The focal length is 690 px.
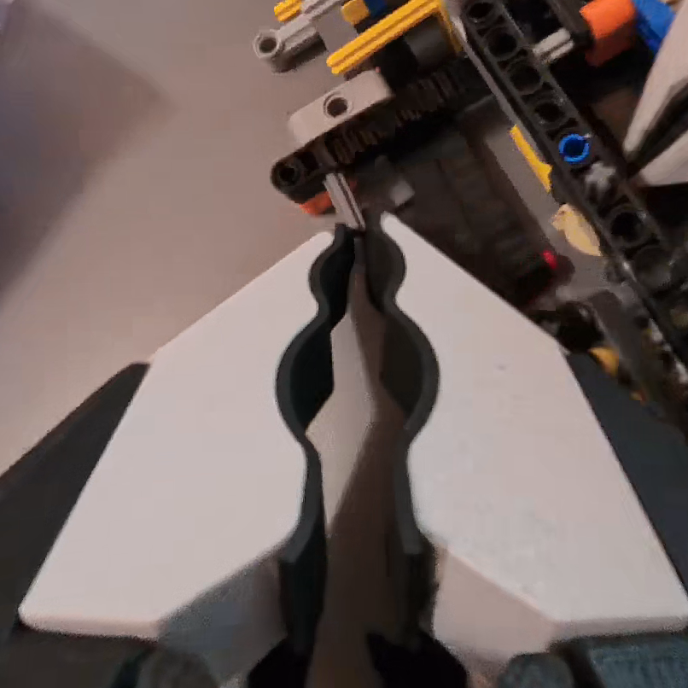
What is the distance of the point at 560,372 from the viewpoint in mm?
92

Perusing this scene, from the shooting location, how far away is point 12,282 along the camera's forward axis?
18.0cm

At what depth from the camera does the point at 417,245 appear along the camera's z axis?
0.391ft

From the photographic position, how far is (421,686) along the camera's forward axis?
13.7 centimetres

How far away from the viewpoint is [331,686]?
0.142 m

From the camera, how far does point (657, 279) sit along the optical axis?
0.112 meters

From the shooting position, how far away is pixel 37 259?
17.9cm

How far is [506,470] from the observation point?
7.9 cm
